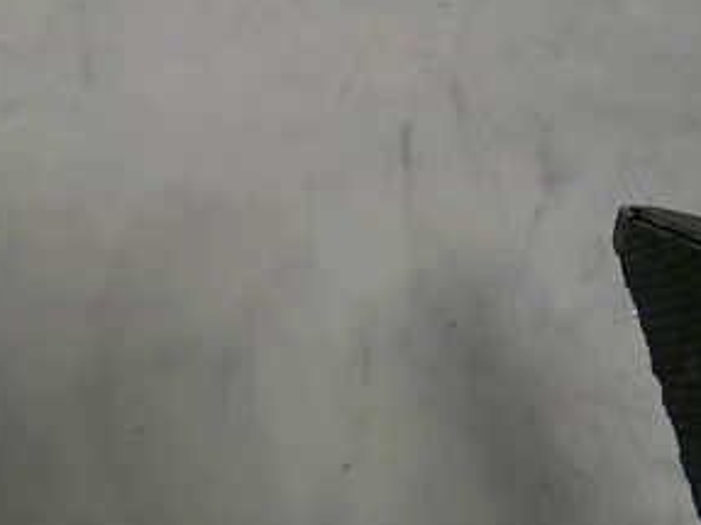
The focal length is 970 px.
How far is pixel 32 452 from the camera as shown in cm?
9.5

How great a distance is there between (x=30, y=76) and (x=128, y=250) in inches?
1.21

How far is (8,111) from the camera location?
121 mm

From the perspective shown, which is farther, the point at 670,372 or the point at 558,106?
the point at 558,106

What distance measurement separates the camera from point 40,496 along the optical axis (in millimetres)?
93

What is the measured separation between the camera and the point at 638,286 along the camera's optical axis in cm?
10.7

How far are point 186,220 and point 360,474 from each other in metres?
0.037

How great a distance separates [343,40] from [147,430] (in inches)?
2.56

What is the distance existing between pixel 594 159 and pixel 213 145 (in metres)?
0.050

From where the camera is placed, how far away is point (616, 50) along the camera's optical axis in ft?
0.478

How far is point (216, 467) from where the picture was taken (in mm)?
102

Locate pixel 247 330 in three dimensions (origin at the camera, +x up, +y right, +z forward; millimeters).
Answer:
(-8, -12, 112)

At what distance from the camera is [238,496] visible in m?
0.101

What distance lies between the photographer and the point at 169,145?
124 mm

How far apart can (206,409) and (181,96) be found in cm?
4.5

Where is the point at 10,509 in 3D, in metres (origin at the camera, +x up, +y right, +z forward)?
(-0.024, -0.032, 0.091)

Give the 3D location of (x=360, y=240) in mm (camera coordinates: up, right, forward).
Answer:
(3, 1, 122)

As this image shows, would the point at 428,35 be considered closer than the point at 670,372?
No

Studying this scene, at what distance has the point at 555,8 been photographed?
0.148 metres
